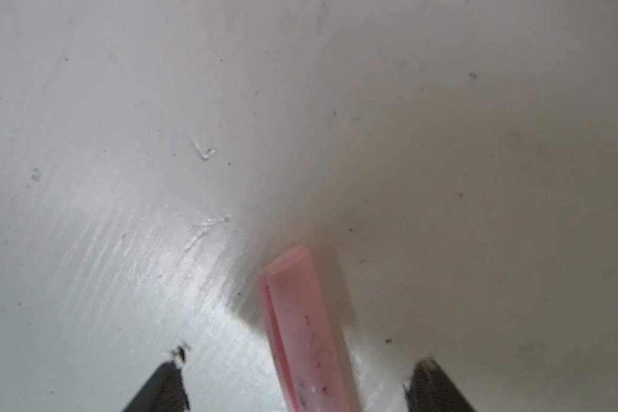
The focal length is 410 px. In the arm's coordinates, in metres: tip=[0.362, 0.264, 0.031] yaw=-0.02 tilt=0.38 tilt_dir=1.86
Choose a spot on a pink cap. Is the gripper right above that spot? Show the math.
Pink cap: at (300, 332)
Going straight down, the gripper lands at: (297, 356)
Gap right in the picture: about 0.001 m
Gap up in the picture: about 0.005 m
Picture right, in the arm's axes = (cos(yaw), sin(yaw)) = (cos(-0.02), sin(-0.02)) = (1.000, -0.020)
Picture up, in the arm's axes = (-sin(yaw), cos(yaw)) = (0.020, 1.000)
Move = gap right * picture right + gap up * picture up = 0.001 * (1.000, -0.020) + 0.005 * (0.020, 1.000) = (0.001, 0.005) m
Target = tip + move = (0.362, 0.264) + (0.001, 0.005) = (0.363, 0.269) m
Length of the move = sqrt(0.001^2 + 0.005^2) = 0.005 m
Lined up (within 0.02 m)? 0.005 < 0.02, so yes
